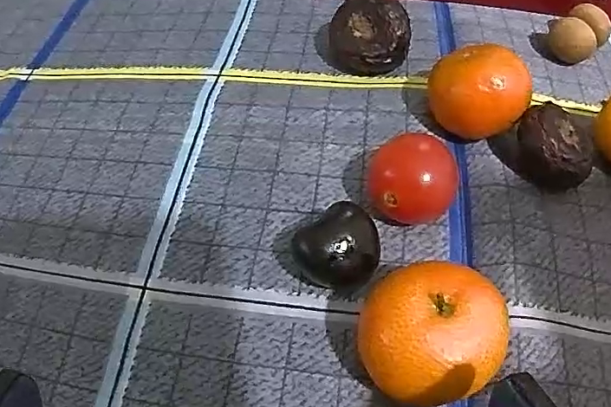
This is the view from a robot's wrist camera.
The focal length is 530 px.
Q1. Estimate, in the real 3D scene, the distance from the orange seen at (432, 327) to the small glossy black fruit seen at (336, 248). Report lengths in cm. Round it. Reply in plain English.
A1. The estimated distance from the small glossy black fruit seen at (336, 248) to the orange seen at (432, 327) is 4 cm.

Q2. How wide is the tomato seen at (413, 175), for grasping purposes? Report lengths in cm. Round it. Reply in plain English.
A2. The real-world width of the tomato seen at (413, 175) is close to 3 cm.

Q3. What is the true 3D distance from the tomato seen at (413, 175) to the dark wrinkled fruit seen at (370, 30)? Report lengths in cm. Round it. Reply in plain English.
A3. The 3D distance between the tomato seen at (413, 175) and the dark wrinkled fruit seen at (370, 30) comes to 9 cm.

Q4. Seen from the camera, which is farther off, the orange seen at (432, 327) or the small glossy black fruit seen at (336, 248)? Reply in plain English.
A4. Seen from the camera, of the orange seen at (432, 327) and the small glossy black fruit seen at (336, 248) the further one is the small glossy black fruit.

